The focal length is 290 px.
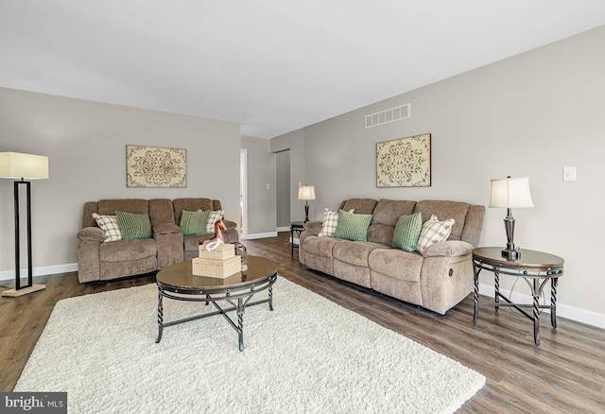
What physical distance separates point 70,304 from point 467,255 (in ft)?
12.6

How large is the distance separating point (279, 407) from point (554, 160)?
3036 millimetres

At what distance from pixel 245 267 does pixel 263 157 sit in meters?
5.01

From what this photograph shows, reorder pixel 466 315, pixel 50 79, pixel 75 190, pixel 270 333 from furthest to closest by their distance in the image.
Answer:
pixel 75 190 → pixel 50 79 → pixel 466 315 → pixel 270 333

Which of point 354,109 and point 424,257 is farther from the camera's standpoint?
point 354,109

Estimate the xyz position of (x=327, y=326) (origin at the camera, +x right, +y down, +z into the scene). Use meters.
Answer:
(0.20, 0.97, 2.36)

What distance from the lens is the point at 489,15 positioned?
2.21 m

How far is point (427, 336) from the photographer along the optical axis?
2.25 m

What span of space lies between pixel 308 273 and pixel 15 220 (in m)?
3.47

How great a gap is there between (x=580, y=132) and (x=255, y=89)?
3346 millimetres

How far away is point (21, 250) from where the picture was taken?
3.78 meters

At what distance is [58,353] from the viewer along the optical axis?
1962 millimetres

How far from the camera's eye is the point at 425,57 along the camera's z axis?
288cm

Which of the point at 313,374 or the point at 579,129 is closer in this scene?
the point at 313,374

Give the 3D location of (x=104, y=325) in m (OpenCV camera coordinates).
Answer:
(-1.61, 0.97, 2.37)

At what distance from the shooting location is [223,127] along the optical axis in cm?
536

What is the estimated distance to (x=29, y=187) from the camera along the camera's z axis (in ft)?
11.1

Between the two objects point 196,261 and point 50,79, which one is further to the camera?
point 50,79

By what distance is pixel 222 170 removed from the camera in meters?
5.39

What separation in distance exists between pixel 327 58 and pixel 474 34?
1.28 m

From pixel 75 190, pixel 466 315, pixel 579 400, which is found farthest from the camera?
pixel 75 190

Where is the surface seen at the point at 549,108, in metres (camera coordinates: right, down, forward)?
(2.26, -0.90, 2.66)

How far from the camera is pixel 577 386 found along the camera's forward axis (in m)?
1.68
